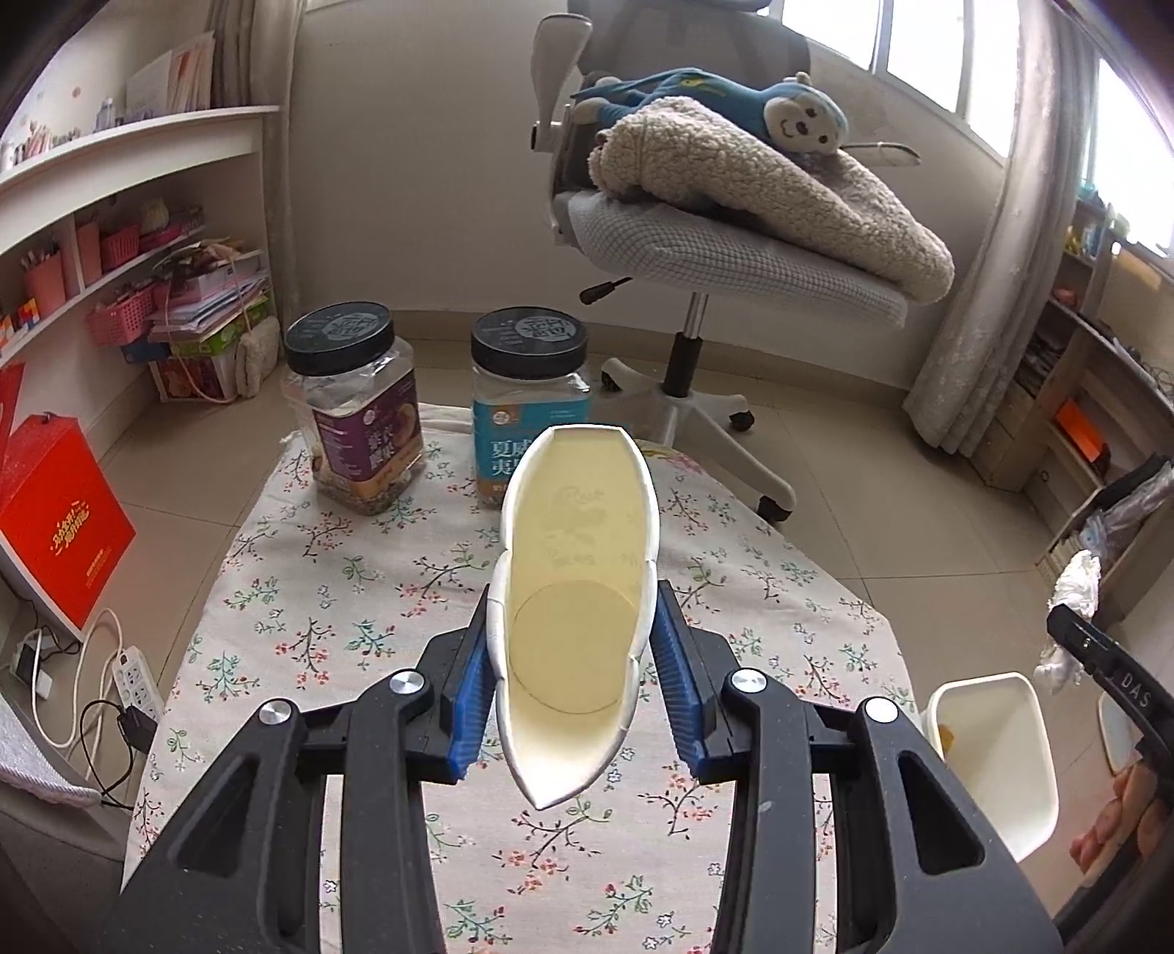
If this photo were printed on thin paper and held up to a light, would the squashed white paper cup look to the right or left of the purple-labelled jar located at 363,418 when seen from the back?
left
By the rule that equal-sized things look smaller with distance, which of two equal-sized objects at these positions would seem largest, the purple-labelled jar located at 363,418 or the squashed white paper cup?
the squashed white paper cup
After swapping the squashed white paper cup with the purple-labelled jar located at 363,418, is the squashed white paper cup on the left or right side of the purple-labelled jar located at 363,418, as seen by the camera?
left
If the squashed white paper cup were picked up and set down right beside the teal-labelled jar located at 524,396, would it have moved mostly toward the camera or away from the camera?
away from the camera
